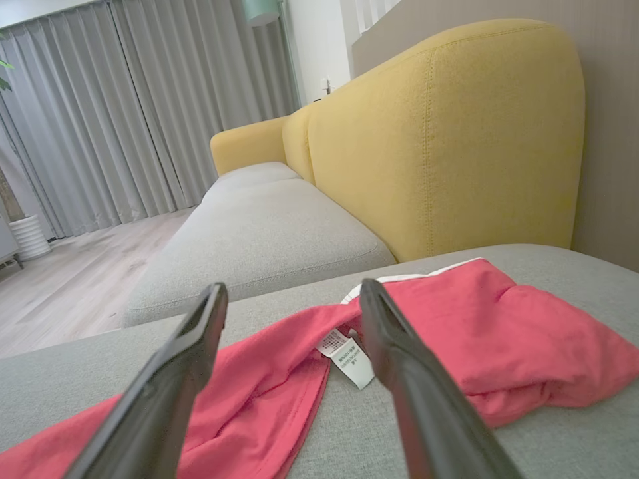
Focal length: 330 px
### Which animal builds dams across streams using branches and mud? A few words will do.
The beaver

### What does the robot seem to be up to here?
Picking up or folding clothing

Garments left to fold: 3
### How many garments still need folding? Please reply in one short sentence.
There are 3 garments left to fold.

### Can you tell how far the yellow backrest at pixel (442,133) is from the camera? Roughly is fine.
About 0.5 m

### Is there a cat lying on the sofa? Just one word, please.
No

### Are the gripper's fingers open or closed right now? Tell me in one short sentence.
The gripper is open.

